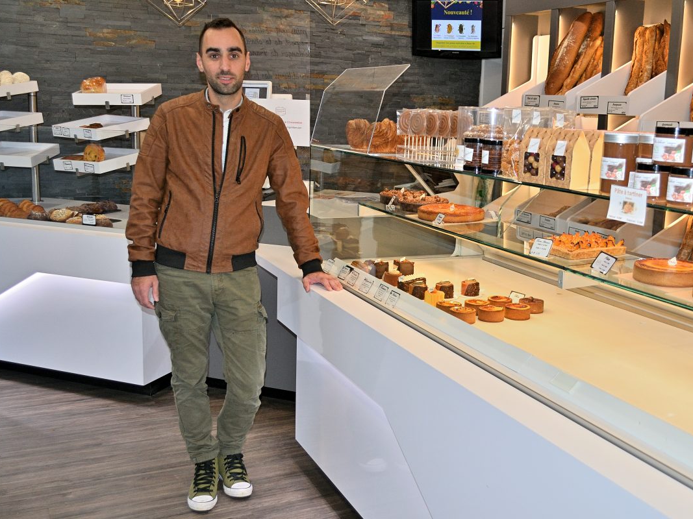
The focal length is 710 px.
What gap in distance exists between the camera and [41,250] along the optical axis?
374cm

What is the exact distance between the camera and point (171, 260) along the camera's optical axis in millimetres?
2470

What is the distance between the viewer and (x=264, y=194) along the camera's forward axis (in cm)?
384

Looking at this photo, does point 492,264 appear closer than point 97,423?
Yes

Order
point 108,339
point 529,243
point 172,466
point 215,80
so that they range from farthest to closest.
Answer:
point 108,339 > point 172,466 > point 215,80 > point 529,243

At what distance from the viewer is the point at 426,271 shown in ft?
8.02

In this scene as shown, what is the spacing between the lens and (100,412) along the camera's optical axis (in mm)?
3459

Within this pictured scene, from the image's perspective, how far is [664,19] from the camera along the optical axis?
12.0 feet

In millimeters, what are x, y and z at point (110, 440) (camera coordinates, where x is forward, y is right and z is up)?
(3169, -1049, -805)

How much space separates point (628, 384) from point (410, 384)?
64cm

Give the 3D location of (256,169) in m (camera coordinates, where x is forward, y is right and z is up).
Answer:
(2.49, -0.31, 0.31)

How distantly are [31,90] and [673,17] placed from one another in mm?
3366

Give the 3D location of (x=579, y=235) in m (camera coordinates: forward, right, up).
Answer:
(1.73, 0.57, 0.06)

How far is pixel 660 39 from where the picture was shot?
3440 mm

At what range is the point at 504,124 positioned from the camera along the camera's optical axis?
214 centimetres

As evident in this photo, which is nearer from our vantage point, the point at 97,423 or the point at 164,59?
the point at 97,423

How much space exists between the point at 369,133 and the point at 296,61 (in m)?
1.72

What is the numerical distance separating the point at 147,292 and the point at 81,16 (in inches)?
93.8

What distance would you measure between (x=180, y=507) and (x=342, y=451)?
2.14 feet

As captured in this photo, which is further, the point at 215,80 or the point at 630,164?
the point at 215,80

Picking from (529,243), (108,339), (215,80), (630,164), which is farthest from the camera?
(108,339)

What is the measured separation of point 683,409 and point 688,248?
337mm

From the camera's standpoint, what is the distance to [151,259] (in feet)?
8.17
